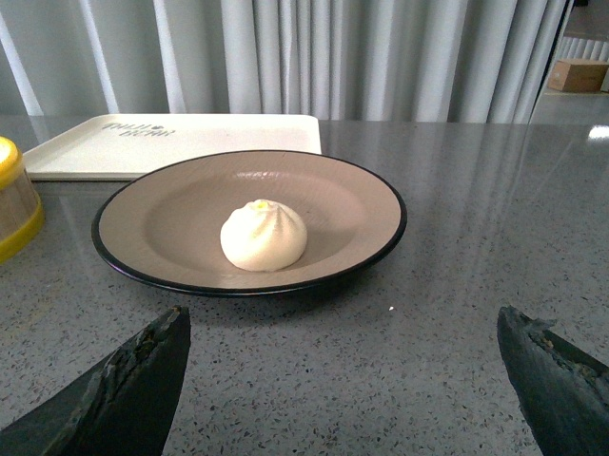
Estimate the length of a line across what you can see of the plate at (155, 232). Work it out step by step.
Actual size ≈ 21.2 cm
Opposite edges: (92, 238), (405, 208)
Size in the image = sqrt((405 - 92)^2 + (238 - 208)^2) = 314 px
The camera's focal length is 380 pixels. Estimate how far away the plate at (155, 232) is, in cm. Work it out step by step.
Distance from the camera = focal length * actual size / size in the image = 380 * 21.2 / 314 = 25.7 cm
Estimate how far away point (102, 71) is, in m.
0.659
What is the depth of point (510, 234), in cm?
34.3
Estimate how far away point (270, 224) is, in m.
0.242
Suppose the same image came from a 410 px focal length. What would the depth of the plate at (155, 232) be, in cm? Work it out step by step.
Distance from the camera = focal length * actual size / size in the image = 410 * 21.2 / 314 = 27.7 cm
